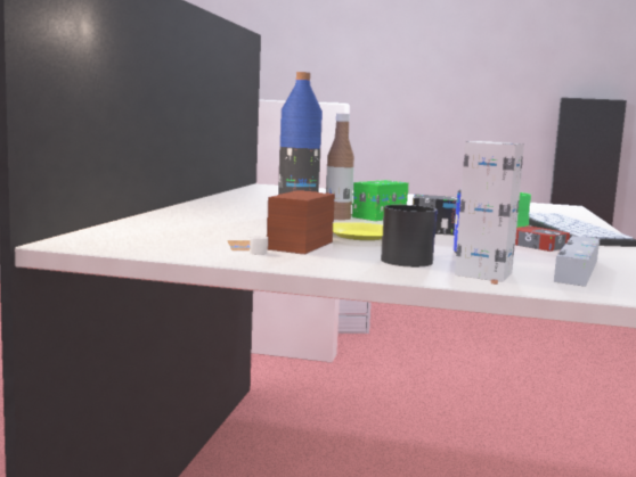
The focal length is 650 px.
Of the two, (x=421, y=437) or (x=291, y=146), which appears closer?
(x=291, y=146)

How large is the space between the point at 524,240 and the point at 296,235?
1.453 ft

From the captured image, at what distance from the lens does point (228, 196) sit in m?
1.749

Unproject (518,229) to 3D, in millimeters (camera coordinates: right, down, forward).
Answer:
(376, -17, 1210)

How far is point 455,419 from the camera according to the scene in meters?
2.080

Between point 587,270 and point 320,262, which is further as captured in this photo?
point 320,262

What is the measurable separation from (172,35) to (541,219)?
925 millimetres

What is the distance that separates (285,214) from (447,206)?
38.9cm

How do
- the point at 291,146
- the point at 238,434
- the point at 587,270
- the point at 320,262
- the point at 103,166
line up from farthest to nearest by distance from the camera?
the point at 238,434, the point at 291,146, the point at 103,166, the point at 320,262, the point at 587,270

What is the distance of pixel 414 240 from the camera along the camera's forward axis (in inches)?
38.42

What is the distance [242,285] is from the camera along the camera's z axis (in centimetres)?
92.9

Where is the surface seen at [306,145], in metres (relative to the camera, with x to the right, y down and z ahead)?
(-0.025, -0.193, 1.340)

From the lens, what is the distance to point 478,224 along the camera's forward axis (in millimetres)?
915

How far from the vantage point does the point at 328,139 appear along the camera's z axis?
237.7 cm

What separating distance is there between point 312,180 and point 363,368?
1289 millimetres

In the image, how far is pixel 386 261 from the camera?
100.0cm

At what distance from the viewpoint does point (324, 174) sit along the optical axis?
7.884 ft

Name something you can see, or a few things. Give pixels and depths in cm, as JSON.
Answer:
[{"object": "box", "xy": [377, 197], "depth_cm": 141.5}, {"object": "mug", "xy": [408, 236], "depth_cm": 97.5}, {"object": "bottle", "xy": [341, 169], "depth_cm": 140.1}]
